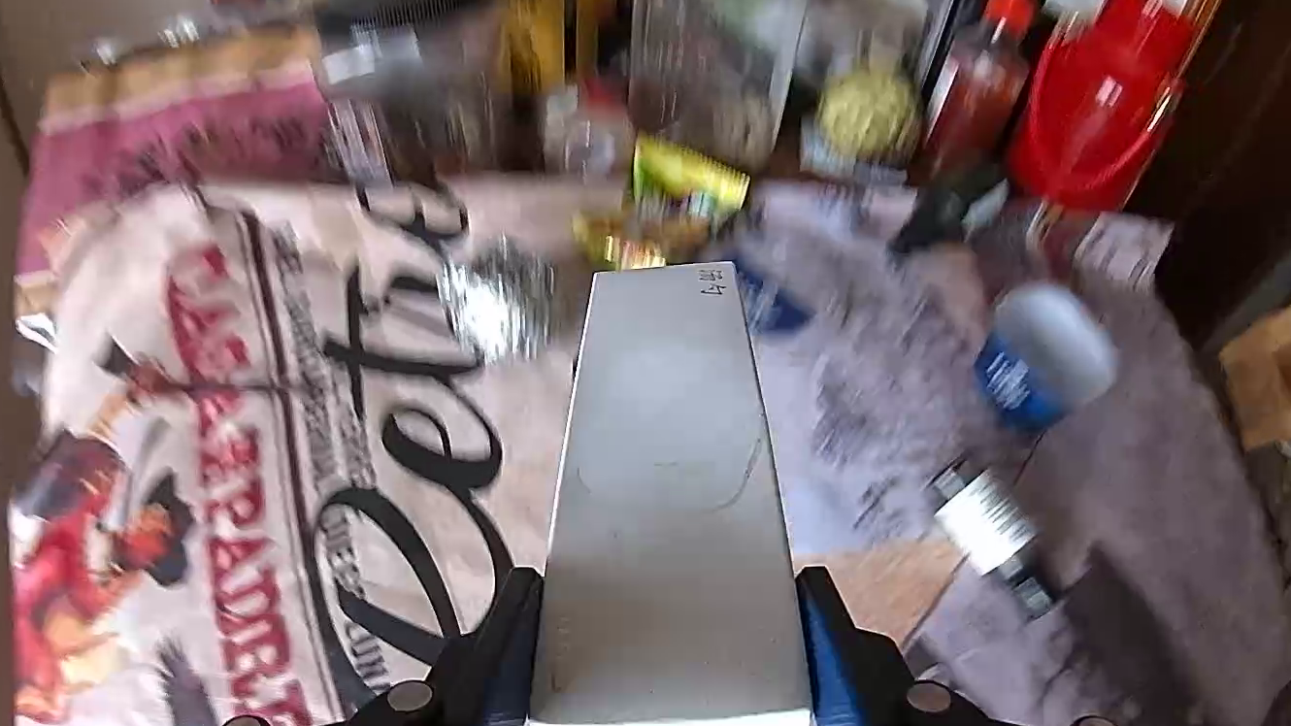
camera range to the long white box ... 11.9 centimeters
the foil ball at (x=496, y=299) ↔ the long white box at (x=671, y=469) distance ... 14.0 centimeters
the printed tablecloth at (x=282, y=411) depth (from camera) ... 23.2 centimeters
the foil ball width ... 4.7 centimeters
